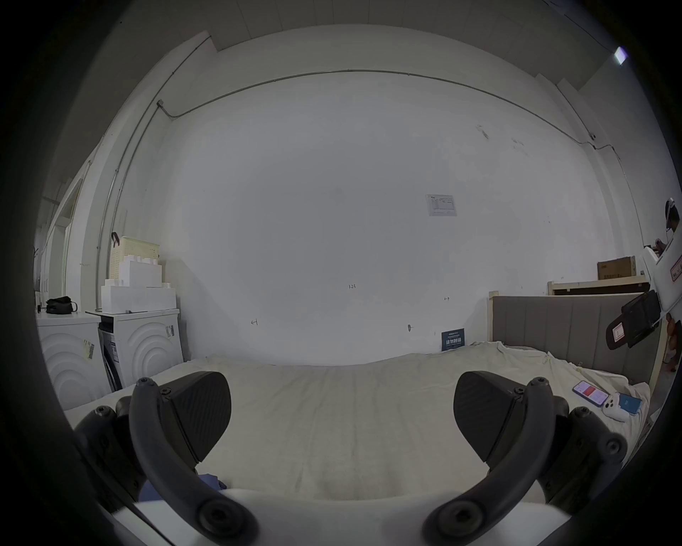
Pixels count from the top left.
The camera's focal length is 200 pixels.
Looking through the camera, the spot at (169, 273) is about 1.25 meters away.
Looking through the camera, the spot at (185, 372) is about 0.79 meters away.
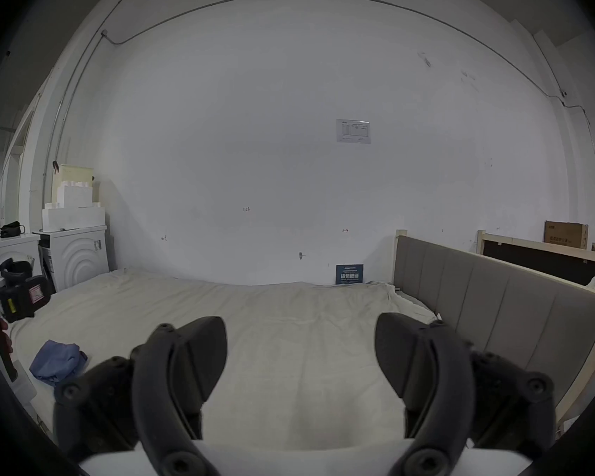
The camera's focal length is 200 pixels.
Looking through the camera, the spot at (285, 209) is about 1.19 meters away.
Looking through the camera, the spot at (287, 77) is about 1.07 meters away.
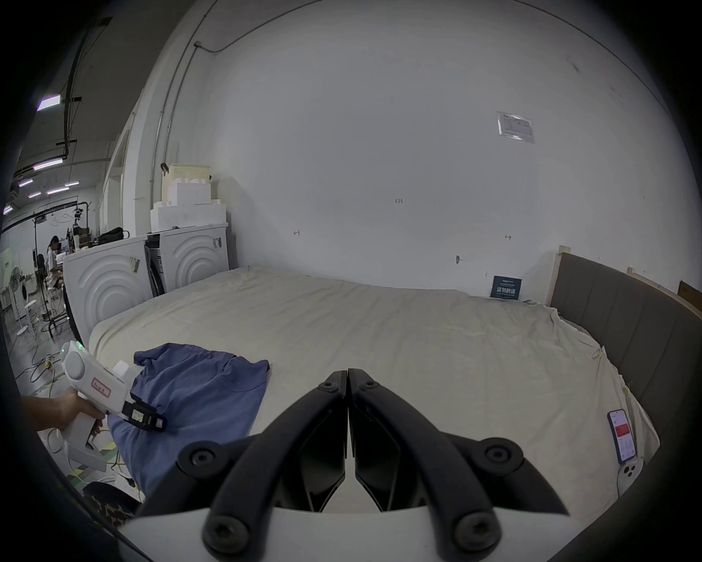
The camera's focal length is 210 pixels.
Looking through the camera, the spot at (188, 314) is about 0.65 meters away.
Looking through the camera, the spot at (317, 106) is about 1.00 meters away.
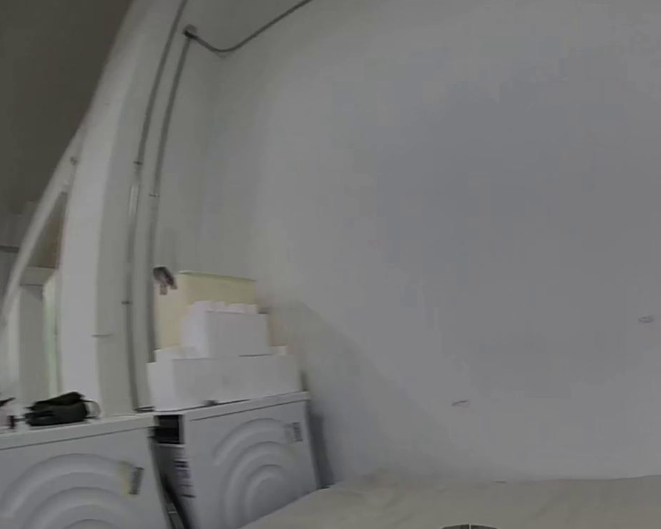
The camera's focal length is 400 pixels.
Looking through the camera, the spot at (292, 184) is about 1.94 meters away.
Looking through the camera, the spot at (530, 5) is about 1.35 meters away.
